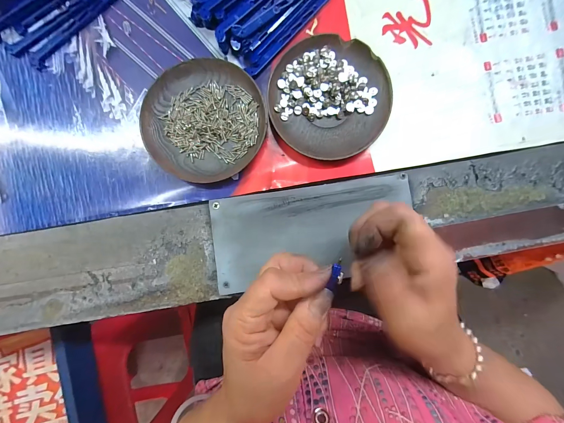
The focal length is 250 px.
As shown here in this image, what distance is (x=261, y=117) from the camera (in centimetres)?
24.3

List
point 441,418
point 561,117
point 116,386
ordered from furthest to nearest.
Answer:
point 116,386 → point 561,117 → point 441,418

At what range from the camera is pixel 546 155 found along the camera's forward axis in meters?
0.25

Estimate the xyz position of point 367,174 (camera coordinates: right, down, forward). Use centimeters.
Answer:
(8.5, -3.7, 25.0)

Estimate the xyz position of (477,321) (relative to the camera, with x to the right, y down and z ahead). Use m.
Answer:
(0.778, 0.436, 1.007)

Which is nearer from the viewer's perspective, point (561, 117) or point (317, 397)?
point (317, 397)

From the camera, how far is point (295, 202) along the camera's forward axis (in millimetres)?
248

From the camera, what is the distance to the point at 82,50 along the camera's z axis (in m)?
0.26

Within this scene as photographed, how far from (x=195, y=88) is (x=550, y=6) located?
1.184 feet

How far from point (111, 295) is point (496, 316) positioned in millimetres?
1255

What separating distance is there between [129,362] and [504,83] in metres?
1.23

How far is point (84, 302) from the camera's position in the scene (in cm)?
25.9

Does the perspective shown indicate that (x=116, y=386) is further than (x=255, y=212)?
Yes

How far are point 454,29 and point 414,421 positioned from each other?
13.99 inches

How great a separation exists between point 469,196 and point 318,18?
0.23 metres

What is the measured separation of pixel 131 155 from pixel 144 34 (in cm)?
12.3

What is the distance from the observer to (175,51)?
25.8cm

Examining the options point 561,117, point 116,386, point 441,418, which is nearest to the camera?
point 441,418

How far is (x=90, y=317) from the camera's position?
258mm

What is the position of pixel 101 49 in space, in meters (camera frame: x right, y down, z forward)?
(-0.185, -0.166, 0.260)

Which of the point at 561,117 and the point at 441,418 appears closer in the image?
the point at 441,418

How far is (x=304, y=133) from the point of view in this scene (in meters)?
0.25

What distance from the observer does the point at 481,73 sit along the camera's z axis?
0.25m
